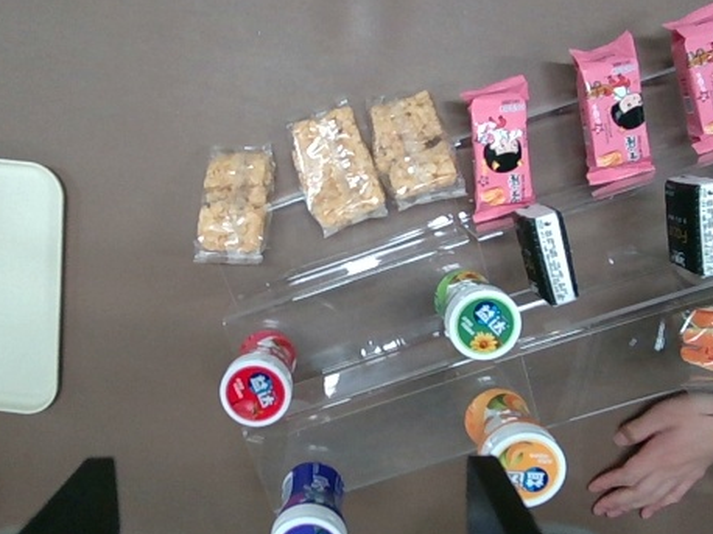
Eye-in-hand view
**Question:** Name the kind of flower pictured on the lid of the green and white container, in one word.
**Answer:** Sunflower

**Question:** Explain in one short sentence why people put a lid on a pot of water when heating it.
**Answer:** A lid traps heat and steam, so the water boils sooner.

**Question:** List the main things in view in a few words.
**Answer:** Snack packets, small tubs, black boxes, clear shelves, a hand

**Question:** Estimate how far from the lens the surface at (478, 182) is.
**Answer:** about 53.7 cm

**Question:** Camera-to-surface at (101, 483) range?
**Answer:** about 12.8 cm

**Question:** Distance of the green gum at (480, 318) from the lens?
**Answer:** about 45.5 cm

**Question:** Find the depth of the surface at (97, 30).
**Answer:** about 56.6 cm

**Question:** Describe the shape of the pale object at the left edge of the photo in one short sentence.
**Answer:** It looks like a flat rectangle with rounded corners.

